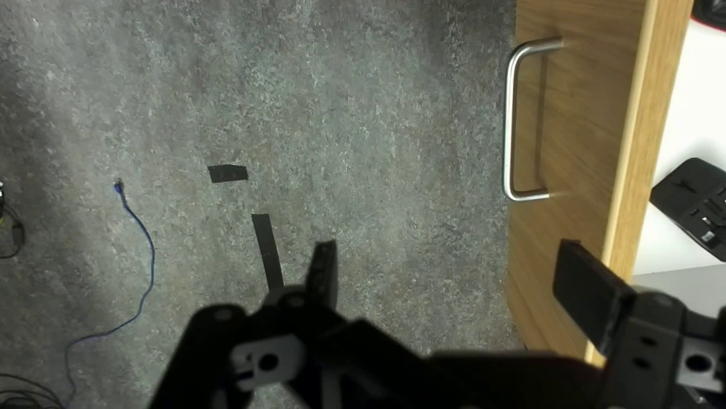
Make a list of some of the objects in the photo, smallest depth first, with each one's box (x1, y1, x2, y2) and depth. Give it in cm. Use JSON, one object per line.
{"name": "wooden drawer", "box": [505, 0, 693, 361], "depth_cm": 22.2}
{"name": "black plastic device", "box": [650, 158, 726, 261], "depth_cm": 32.0}
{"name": "black tape strip", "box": [208, 164, 248, 183], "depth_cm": 111.6}
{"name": "black cable", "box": [0, 203, 25, 260], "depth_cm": 118.3}
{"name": "black tape strip", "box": [251, 214, 284, 290], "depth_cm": 120.0}

